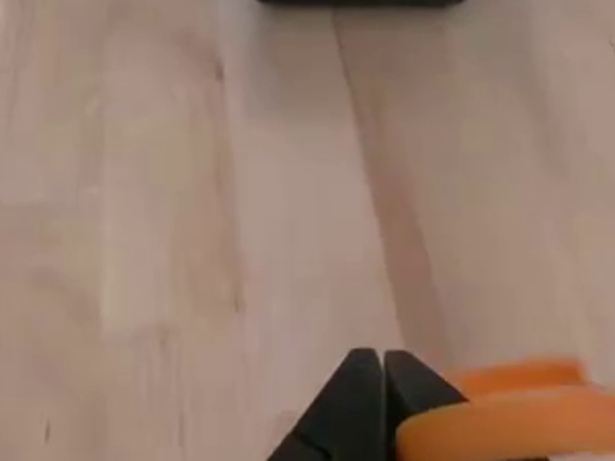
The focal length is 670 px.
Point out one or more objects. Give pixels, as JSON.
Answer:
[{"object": "orange rubber band", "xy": [515, 425]}]

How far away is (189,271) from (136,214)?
3.0 centimetres

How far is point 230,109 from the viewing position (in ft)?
0.829

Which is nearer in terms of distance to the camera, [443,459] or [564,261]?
[443,459]

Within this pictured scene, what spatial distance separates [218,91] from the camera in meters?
0.258

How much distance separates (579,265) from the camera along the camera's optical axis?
0.212 m

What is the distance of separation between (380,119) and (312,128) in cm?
2.5

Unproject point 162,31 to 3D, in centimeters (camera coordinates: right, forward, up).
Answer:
(-5.8, 27.5, 8.0)

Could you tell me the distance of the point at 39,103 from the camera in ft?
0.847

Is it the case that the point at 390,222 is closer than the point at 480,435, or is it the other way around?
the point at 480,435

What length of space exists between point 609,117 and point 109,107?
0.186 meters

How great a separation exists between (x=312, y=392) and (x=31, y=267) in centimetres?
10.2

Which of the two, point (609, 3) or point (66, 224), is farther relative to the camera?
point (609, 3)

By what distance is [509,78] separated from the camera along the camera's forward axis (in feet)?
0.836

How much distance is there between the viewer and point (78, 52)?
27.2 cm

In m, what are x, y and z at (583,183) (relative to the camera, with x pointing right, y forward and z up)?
(0.096, 0.229, 0.016)

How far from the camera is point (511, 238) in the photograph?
0.219 m

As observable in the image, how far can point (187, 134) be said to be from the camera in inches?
9.75
